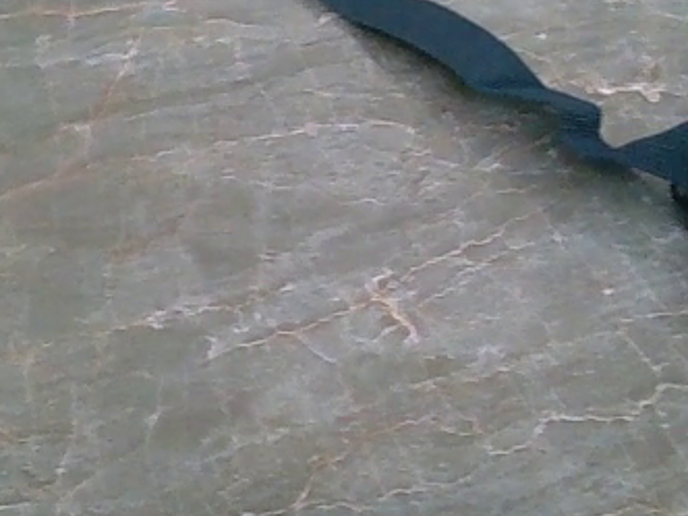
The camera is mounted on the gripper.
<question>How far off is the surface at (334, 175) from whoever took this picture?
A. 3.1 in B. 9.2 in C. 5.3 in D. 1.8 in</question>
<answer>B. 9.2 in</answer>
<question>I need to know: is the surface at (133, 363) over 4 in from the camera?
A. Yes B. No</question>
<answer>A. Yes</answer>
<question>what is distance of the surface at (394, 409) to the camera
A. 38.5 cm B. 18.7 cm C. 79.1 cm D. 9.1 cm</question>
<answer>B. 18.7 cm</answer>
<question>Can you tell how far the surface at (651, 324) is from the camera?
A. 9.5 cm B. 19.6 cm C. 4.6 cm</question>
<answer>B. 19.6 cm</answer>
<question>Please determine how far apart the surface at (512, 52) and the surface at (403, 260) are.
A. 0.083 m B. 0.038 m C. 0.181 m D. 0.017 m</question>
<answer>A. 0.083 m</answer>
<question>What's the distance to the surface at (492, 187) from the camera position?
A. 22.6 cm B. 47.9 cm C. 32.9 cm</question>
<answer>A. 22.6 cm</answer>
